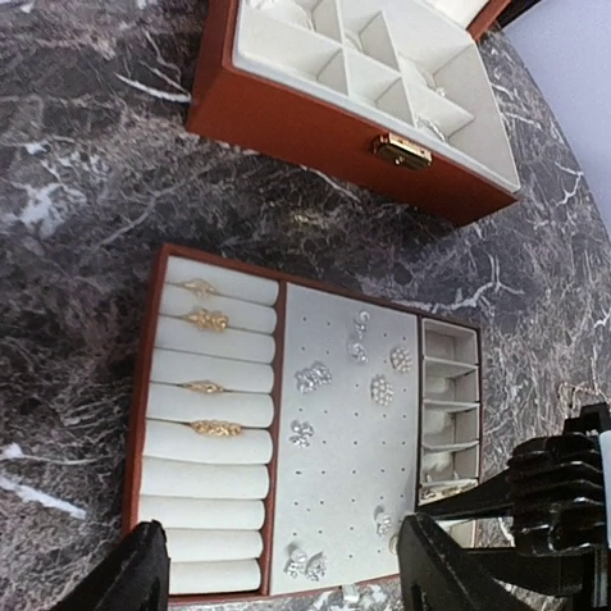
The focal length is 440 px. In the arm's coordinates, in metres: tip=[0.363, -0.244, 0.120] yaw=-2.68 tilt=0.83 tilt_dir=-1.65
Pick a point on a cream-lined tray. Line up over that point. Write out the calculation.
Cream-lined tray: pixel (304, 410)
Where the gripper would land: (181, 493)
Gap right in the picture ≈ 0.057 m
Gap up in the picture ≈ 0.035 m
Picture right, in the arm's axes = (cos(yaw), sin(yaw)) = (cos(-2.68), sin(-2.68)) = (-0.895, -0.445)
Picture up, in the arm's axes = (-sin(yaw), cos(yaw)) = (0.445, -0.895)
Move = gap right · picture right + gap up · picture up = 0.057 · (-0.895, -0.445) + 0.035 · (0.445, -0.895) = (-0.035, -0.057) m
Target = tip + move = (0.363, -0.244) + (-0.035, -0.057) = (0.328, -0.301) m
Length of the move = √((-0.035)² + (-0.057)²) = 0.067 m
Lined up to begin with (within 0.02 m)? 0.067 ≥ 0.02, so no
